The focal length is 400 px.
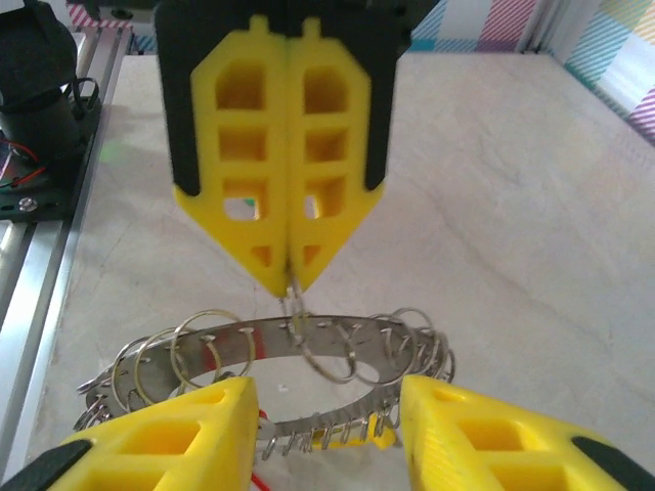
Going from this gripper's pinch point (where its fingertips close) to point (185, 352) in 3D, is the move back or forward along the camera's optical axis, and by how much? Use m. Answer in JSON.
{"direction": "forward", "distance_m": 0.020}

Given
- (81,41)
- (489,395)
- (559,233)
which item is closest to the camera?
(489,395)

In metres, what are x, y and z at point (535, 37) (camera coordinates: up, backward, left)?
(0.402, -0.763, -0.408)

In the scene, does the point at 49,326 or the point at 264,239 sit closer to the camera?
the point at 264,239

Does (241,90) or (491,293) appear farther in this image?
(491,293)

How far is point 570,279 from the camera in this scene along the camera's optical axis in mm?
380

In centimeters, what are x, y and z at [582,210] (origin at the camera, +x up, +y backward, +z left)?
(4.1, -44.6, -29.1)

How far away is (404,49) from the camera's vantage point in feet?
0.441

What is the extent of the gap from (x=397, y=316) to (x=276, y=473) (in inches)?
5.87

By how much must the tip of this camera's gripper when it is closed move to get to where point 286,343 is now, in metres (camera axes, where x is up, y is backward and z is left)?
(0.007, -0.023, 0.012)

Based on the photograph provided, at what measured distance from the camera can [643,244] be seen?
419 mm

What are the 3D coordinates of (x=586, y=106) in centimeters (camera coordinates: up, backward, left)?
(21.2, -60.1, -39.9)

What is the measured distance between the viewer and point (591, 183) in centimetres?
48.0

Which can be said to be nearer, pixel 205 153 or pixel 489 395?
pixel 205 153

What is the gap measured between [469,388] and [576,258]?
197 millimetres

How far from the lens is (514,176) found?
47.5 cm

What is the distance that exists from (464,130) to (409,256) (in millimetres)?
241

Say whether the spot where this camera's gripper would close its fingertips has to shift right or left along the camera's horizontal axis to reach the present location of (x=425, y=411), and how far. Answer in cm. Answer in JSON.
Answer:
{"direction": "right", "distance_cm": 1.7}

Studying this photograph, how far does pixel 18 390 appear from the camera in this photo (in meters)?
0.273

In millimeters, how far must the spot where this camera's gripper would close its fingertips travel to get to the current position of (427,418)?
27

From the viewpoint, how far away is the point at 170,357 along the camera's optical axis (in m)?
0.111

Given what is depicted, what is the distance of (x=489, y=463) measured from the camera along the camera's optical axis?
0.189ft

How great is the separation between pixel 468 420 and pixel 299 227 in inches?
2.14

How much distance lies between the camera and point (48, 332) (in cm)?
30.1

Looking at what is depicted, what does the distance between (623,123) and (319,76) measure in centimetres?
67.2

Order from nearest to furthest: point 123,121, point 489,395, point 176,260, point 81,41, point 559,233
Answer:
1. point 489,395
2. point 176,260
3. point 559,233
4. point 123,121
5. point 81,41

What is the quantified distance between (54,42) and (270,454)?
37.5 cm
